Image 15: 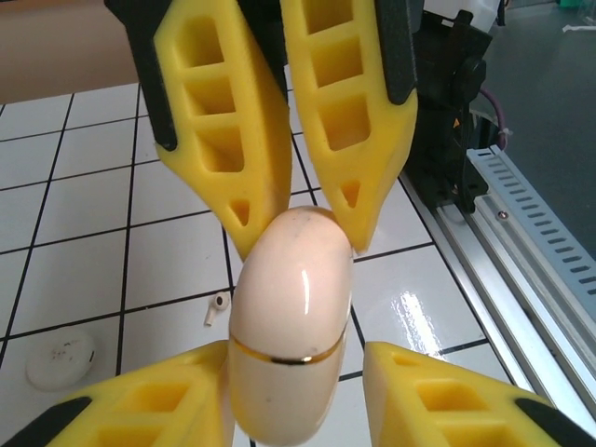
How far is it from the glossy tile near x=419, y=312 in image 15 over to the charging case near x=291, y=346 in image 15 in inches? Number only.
11.0
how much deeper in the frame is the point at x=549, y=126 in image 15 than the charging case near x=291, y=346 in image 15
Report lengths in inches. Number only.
15.5
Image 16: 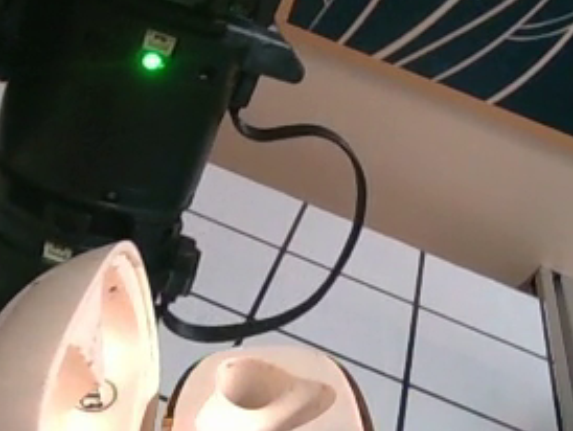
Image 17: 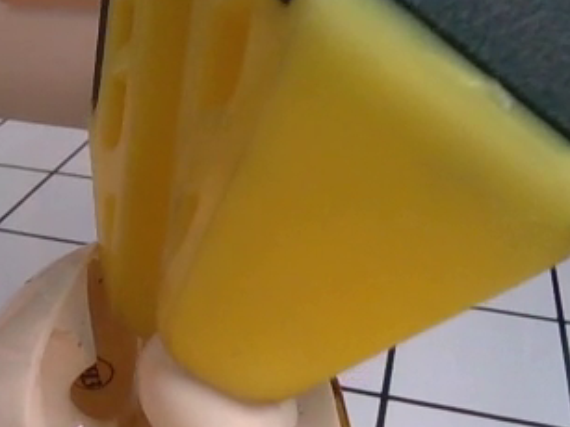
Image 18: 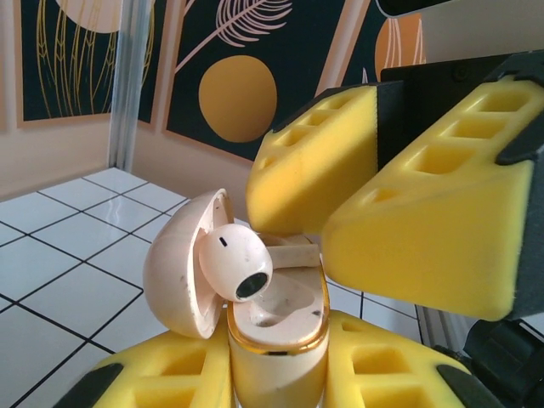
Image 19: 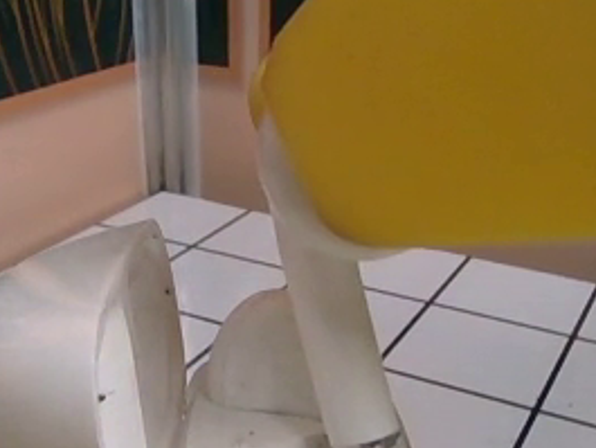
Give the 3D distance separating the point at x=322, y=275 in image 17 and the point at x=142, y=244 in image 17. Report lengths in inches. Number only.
1.2
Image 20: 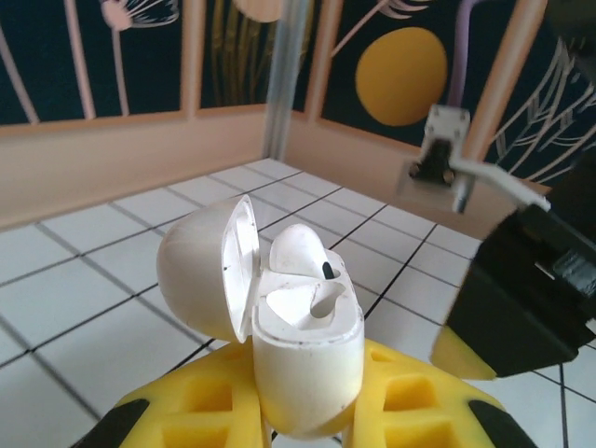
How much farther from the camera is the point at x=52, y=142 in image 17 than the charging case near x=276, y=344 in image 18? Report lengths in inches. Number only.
24.1
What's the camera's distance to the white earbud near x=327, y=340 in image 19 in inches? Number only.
2.8
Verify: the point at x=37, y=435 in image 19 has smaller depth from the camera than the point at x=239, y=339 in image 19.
Yes
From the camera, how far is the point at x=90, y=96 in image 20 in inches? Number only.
19.9
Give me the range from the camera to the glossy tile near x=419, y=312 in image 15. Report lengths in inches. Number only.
12.4
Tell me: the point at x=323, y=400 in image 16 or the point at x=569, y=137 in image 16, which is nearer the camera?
point at x=323, y=400 in image 16
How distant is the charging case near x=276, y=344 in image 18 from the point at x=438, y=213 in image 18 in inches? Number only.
1.5
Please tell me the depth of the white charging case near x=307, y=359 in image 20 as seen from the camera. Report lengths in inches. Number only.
2.2
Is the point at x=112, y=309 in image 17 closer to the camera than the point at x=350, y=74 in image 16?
Yes
